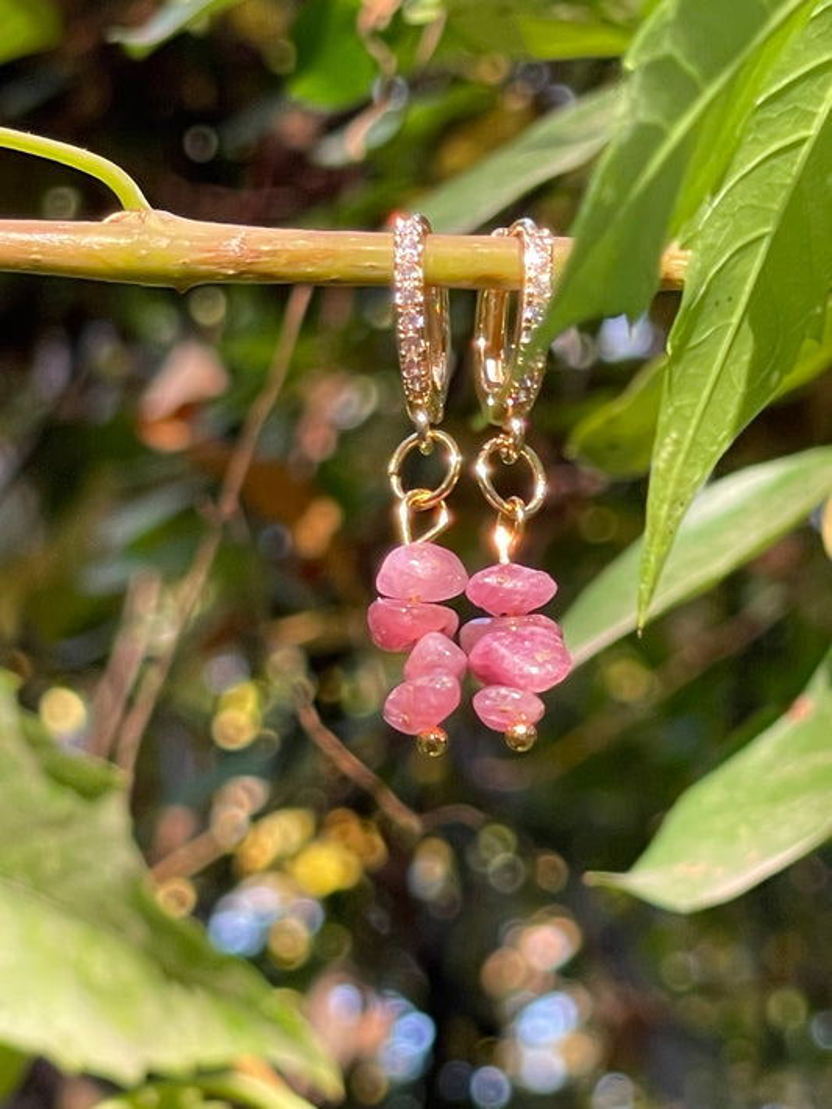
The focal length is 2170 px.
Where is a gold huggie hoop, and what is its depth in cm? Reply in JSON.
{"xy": [420, 325], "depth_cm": 13.8}
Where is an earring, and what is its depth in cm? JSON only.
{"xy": [419, 552], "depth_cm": 14.8}
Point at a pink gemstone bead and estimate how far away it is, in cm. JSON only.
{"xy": [520, 659], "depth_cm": 14.6}
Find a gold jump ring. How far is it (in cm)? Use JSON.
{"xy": [487, 482], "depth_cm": 14.8}
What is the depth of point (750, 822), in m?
0.18
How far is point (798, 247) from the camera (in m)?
0.13
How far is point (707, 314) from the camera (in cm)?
12.8
